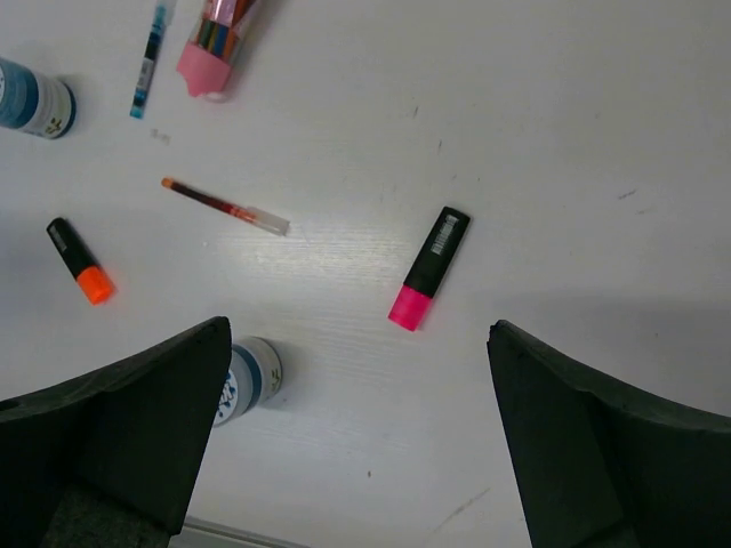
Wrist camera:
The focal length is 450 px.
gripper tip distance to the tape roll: 25 centimeters
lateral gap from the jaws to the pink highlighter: right by 5 centimeters
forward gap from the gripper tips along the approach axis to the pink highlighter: 16 centimeters
